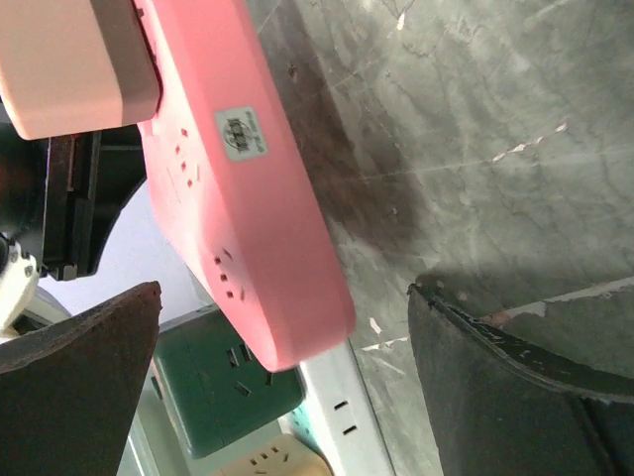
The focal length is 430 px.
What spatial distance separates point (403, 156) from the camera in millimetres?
137

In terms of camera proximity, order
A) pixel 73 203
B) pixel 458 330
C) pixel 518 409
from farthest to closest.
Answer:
1. pixel 73 203
2. pixel 458 330
3. pixel 518 409

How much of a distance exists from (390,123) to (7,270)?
22.5 centimetres

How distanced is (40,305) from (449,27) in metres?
0.258

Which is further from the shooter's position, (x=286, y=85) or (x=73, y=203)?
(x=73, y=203)

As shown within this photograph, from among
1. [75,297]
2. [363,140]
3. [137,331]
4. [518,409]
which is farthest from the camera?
[75,297]

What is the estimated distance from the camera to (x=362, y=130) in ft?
0.498

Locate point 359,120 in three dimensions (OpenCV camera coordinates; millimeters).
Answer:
(15, -41, 151)

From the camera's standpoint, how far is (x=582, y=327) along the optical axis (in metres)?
0.101

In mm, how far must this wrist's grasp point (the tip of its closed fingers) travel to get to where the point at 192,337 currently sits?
58

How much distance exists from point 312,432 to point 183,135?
0.159 m

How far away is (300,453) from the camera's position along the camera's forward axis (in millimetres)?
215

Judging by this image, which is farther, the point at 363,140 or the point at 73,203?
the point at 73,203

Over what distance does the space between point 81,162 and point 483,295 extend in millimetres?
207

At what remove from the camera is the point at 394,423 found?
0.655 ft

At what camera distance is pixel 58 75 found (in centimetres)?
11.8

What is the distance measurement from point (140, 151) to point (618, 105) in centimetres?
24.1

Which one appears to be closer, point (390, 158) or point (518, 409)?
point (518, 409)

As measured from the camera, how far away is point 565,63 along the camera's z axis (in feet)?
0.284

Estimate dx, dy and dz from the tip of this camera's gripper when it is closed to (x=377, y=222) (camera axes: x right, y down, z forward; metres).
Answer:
(0.035, -0.024, 0.012)

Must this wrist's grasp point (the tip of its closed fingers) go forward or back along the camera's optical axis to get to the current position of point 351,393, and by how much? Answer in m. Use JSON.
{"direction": "forward", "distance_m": 0.058}

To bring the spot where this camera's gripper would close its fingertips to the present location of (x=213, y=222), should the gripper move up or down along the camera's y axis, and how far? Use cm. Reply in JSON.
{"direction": "up", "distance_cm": 2.3}

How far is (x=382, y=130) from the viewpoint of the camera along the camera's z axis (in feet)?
0.465

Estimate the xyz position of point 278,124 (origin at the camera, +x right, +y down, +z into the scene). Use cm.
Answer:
(-1.1, -3.2, 11.9)

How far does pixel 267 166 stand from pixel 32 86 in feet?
0.230

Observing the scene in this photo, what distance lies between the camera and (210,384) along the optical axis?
178 millimetres

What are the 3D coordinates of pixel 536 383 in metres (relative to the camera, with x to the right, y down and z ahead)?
(0.036, 0.024, 0.070)
